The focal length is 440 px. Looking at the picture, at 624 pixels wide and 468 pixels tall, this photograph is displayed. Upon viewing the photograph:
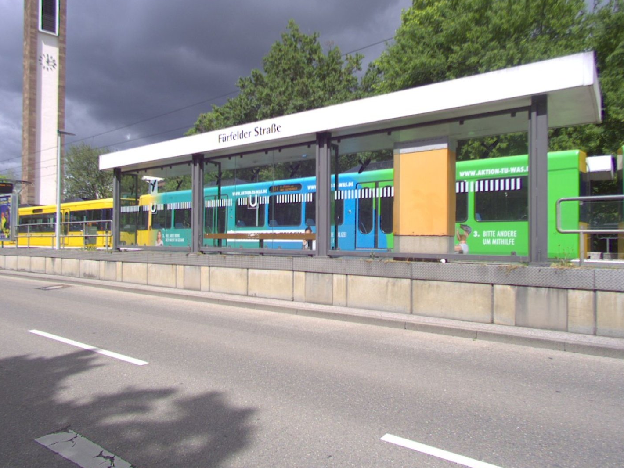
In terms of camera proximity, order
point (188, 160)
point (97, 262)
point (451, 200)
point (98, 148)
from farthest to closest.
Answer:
point (98, 148) > point (97, 262) > point (188, 160) > point (451, 200)

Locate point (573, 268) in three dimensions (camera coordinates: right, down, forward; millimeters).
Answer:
(3356, 437, 5937)

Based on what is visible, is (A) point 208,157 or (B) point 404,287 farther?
(A) point 208,157

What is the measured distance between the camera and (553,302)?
6067mm

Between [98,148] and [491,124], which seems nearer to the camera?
[491,124]

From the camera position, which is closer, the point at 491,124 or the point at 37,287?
the point at 491,124

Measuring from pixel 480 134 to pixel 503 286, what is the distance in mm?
3420

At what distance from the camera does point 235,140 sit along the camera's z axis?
9.34 meters

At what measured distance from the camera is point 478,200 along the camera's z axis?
22.1 ft

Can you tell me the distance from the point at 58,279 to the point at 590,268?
43.6 ft

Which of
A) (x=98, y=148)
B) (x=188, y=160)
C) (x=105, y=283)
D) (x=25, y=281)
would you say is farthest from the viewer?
(x=98, y=148)

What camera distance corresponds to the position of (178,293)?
31.6ft

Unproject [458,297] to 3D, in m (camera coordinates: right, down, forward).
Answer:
(2.18, 0.93, 6.77)

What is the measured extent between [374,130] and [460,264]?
2637mm

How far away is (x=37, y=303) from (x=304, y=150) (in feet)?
22.2

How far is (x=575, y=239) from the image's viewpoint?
1075cm

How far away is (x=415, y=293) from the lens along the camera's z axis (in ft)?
23.3

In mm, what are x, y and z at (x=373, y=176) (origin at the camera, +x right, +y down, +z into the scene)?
(1900, -1744, 13718)

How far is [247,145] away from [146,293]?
422 centimetres

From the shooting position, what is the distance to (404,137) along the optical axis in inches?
344

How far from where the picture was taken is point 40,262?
578 inches

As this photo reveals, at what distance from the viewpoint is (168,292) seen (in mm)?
10007

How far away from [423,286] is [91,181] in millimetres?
36517
